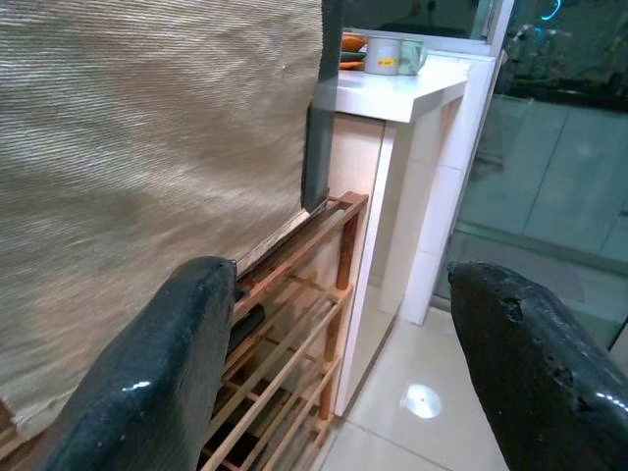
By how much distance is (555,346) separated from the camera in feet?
0.20

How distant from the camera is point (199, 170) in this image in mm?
282

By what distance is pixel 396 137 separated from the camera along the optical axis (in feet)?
2.02

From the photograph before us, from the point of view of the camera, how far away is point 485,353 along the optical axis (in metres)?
0.08

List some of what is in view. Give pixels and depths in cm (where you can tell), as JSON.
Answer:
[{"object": "mug", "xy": [388, 55], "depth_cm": 85.1}, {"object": "counter", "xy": [413, 92]}]

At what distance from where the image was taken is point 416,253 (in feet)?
3.74

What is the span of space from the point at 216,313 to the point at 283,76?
0.31 metres

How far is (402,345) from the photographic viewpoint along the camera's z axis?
1.15m

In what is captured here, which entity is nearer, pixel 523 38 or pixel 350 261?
pixel 350 261

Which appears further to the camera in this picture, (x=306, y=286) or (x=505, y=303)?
(x=306, y=286)

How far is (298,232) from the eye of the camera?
1.697ft

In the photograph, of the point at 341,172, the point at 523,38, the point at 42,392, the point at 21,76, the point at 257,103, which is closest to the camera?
the point at 21,76

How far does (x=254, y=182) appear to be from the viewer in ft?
1.17

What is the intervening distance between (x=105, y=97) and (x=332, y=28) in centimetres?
29.2

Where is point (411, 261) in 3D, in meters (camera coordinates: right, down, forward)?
(0.271, 0.084, 1.115)

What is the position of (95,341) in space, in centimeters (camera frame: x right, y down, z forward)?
(-13.1, 6.6, 23.6)

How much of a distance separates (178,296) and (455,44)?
3.444ft

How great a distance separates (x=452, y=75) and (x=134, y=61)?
90.5 cm
